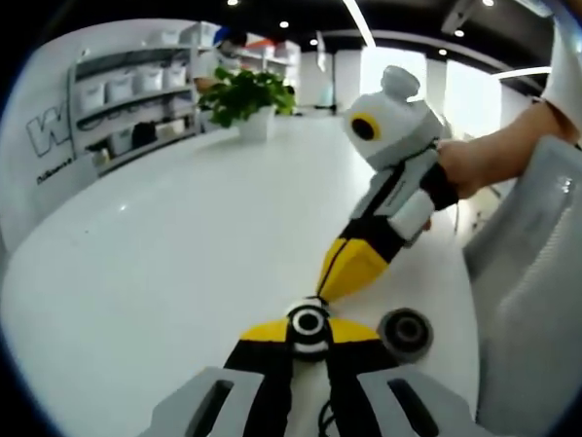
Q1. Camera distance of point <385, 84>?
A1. roughly 12.8 cm

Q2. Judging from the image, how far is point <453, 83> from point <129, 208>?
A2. roughly 557.8 cm

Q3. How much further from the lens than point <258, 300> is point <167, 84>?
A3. roughly 135.9 cm

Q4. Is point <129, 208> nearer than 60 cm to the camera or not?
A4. yes

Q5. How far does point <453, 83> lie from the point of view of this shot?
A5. roughly 281.4 cm

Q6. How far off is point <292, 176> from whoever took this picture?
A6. roughly 38.8 cm

